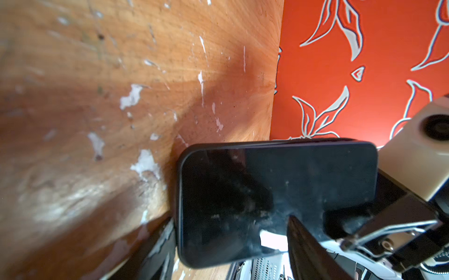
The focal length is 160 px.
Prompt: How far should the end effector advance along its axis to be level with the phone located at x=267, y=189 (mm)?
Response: 13 millimetres ahead.

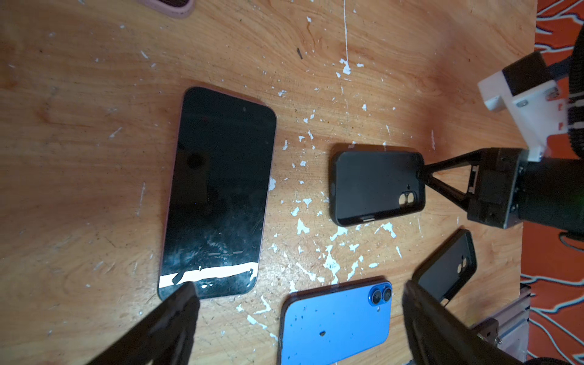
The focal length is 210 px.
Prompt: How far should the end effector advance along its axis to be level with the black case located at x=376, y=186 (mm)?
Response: 146 millimetres ahead.

